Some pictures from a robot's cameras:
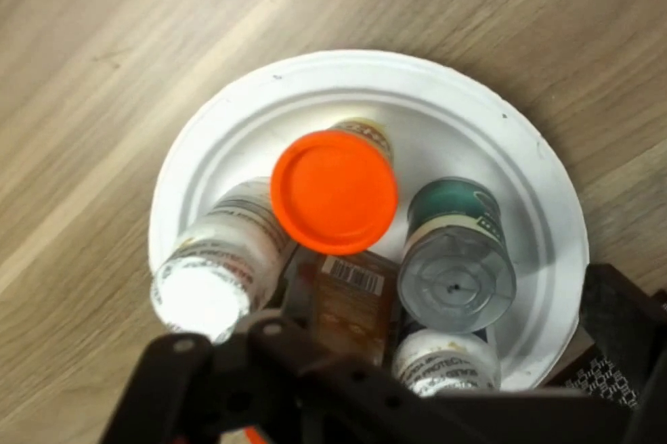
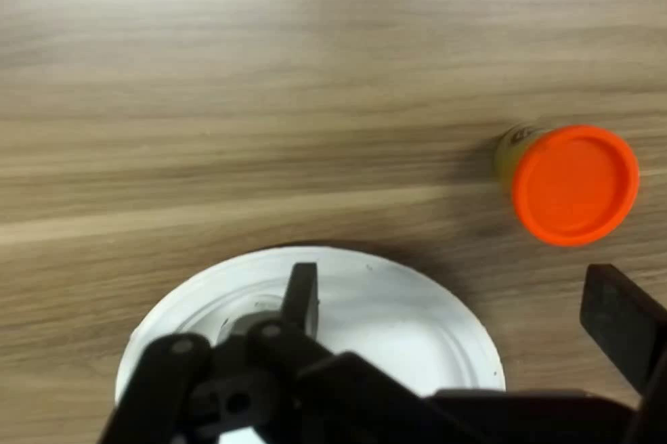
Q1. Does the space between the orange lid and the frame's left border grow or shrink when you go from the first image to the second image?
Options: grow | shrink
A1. grow

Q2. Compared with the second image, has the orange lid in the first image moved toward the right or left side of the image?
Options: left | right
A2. left

